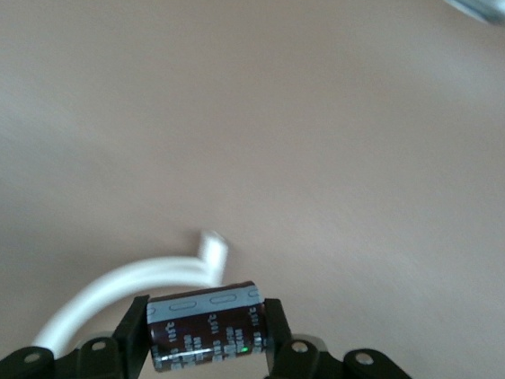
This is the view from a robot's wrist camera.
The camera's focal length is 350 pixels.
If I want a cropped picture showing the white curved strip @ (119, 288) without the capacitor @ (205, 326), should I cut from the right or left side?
right
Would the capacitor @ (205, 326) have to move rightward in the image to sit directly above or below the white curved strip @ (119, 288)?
no
